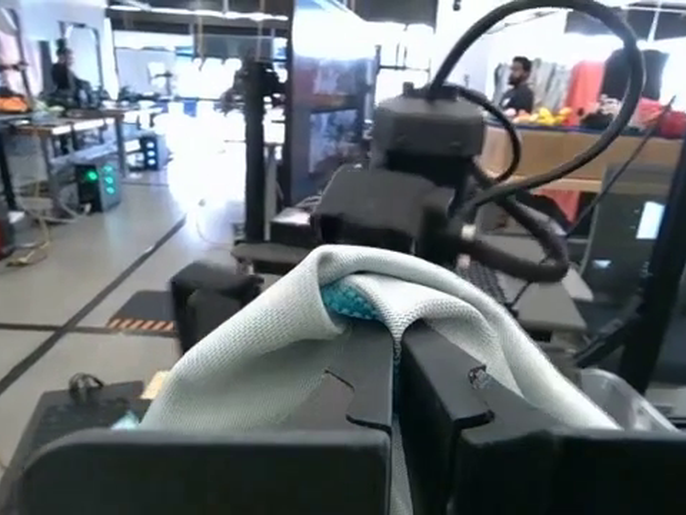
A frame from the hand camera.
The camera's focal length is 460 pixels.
Tell me how far into the scene the spot at pixel (20, 256) sits, measured from the camera. A rough figure will do.
3.4 m or so.
How far does the camera sit from the spot at pixel (167, 408)? A rough figure will do.
Somewhere near 0.1 m.
Distance between the spot at pixel (7, 266) and the spot at pixel (102, 183) please
A rough figure will do.
~1.5 m
Along the viewing direction, how far away is the spot at pixel (682, 319)? A rough figure will do.
I'd estimate 1.8 m.
Which is at a greater distance from the camera, the spot at pixel (23, 138) or the spot at pixel (7, 266)?
The spot at pixel (23, 138) is the more distant one.
So is the spot at pixel (59, 222) further from the camera than 10 m, would you say?
No.
From the camera, how far is the spot at pixel (102, 183)? A rough figure will do.
4.5 m, roughly.
Please give distance of the spot at pixel (682, 319) from the spot at pixel (59, 222). A rough figure will do.
That's roughly 4.6 m.
